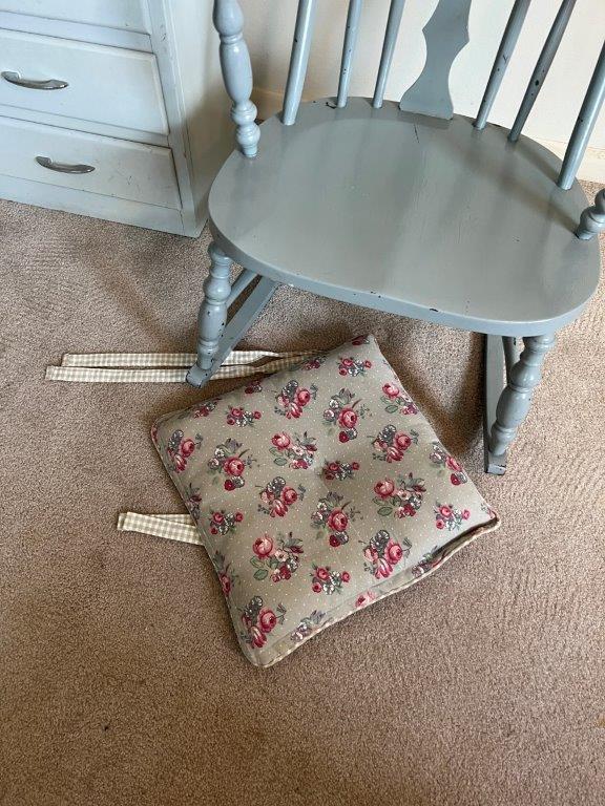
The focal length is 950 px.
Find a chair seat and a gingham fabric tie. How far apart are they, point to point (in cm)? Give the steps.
Chair seat: pixel (411, 217), depth ~ 119.7 cm
Gingham fabric tie: pixel (164, 366), depth ~ 149.0 cm
Gap in the image plane ~ 39.7 cm
Depth gap = 149.0 - 119.7 = 29.3 cm
Distance = sqrt(gap in the image plane**2 + depth gap**2) = sqrt(39.7**2 + 29.3**2) = 49.3 cm
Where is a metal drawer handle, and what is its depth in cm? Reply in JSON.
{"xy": [63, 166], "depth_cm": 151.7}
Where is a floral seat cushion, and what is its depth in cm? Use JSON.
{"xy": [316, 493], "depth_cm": 130.8}
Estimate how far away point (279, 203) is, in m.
1.195
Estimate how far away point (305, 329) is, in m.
1.540
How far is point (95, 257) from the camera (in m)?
1.597
